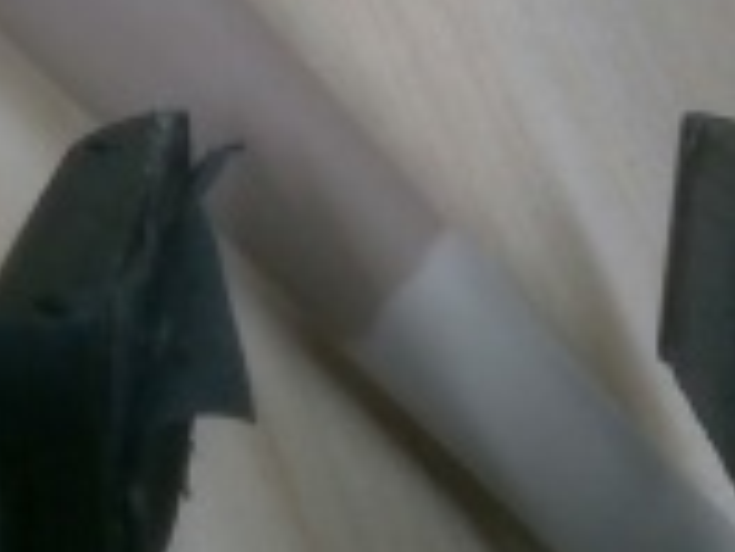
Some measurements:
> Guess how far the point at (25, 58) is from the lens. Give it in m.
The depth is 0.127 m.
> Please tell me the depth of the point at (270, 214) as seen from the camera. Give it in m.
Roughly 0.113 m.
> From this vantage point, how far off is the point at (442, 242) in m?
The depth is 0.111 m.
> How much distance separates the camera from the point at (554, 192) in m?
Roughly 0.127 m.
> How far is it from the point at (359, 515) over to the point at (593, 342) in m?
Roughly 0.029 m.
